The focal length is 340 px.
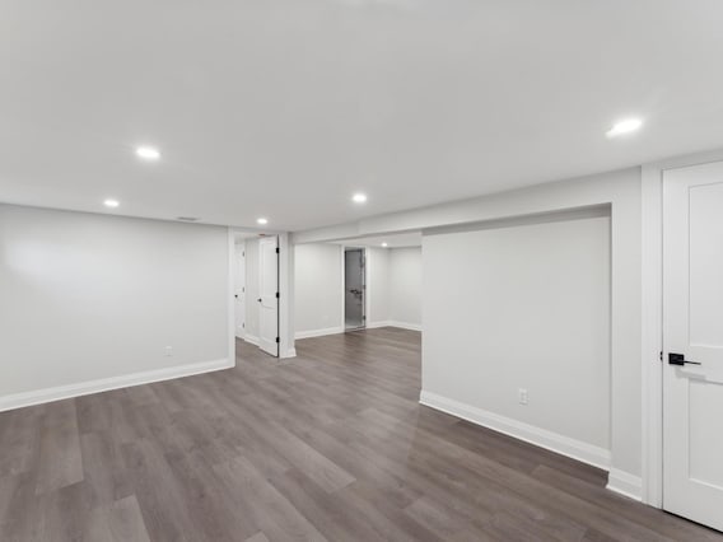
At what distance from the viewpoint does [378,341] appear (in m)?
7.42

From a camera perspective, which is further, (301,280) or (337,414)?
(301,280)

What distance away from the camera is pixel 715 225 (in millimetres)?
2016

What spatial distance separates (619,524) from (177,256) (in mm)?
5525

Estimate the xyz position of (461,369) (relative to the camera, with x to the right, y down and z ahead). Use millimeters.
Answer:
(1083, 1069, 3605)

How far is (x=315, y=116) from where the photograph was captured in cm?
159

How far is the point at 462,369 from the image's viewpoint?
359cm

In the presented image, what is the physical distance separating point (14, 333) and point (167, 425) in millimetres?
2217

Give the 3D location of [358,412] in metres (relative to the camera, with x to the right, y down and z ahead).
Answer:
(-0.03, 1.56, 3.68)

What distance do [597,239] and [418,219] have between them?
5.69 feet

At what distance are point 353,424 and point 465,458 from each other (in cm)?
114

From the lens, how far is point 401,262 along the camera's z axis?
9218mm

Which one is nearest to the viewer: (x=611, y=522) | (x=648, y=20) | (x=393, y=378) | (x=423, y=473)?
(x=648, y=20)

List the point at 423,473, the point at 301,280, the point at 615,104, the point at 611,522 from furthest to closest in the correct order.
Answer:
1. the point at 301,280
2. the point at 423,473
3. the point at 611,522
4. the point at 615,104

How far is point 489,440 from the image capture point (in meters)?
3.07

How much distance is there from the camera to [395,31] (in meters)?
1.01

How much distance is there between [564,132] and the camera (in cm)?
175

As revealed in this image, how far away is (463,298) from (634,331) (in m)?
1.51

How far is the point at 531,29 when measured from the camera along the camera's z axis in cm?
100

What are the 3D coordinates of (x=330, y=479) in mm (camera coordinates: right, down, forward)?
(-229, 1550, 2497)

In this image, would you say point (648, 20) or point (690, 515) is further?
point (690, 515)

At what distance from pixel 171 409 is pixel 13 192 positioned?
8.62 ft

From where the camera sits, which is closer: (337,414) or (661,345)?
(661,345)
